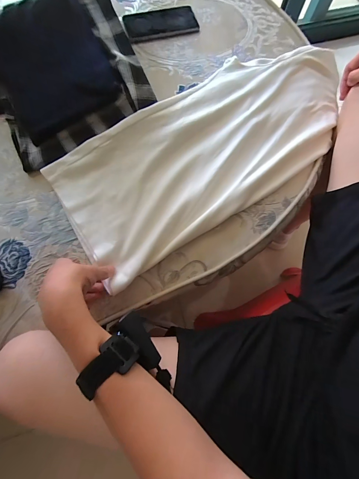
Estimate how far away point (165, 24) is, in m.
0.530
